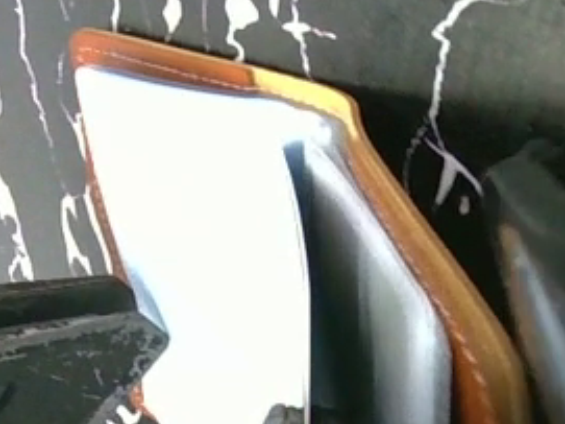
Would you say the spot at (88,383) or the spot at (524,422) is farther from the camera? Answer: the spot at (88,383)
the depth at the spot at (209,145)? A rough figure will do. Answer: 16 cm
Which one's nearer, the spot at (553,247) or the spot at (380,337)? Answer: the spot at (553,247)
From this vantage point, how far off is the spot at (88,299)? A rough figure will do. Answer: 20 cm
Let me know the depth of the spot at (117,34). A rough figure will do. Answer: 19 cm
